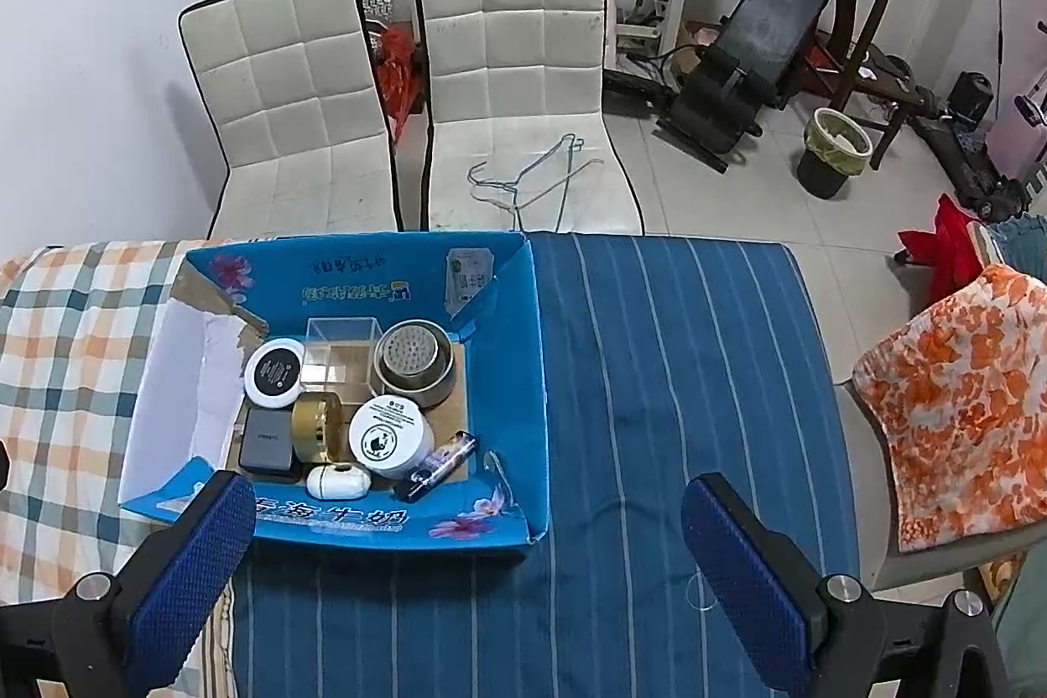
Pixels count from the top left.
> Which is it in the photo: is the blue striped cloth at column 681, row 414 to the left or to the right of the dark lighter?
right
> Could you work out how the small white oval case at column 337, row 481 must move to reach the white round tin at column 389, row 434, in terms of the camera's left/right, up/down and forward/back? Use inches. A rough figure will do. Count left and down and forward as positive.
(-2, -2, 1)
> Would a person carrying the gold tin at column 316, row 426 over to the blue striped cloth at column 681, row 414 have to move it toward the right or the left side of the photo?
right
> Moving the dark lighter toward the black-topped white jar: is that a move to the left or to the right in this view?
left
